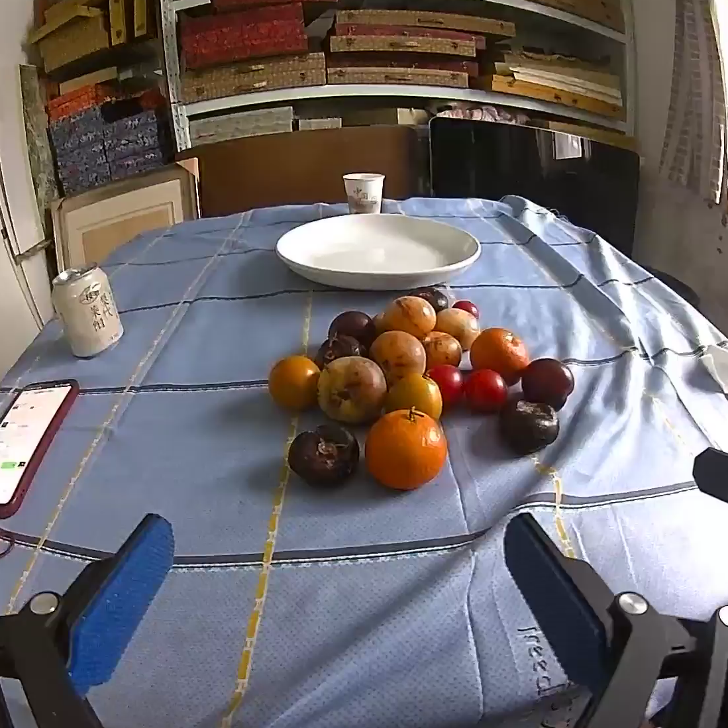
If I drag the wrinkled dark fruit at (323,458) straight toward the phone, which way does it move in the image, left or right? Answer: Left
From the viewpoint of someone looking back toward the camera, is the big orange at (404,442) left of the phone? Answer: Yes
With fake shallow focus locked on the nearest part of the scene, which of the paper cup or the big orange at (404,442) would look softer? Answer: The paper cup
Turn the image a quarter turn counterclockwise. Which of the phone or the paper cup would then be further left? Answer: The paper cup
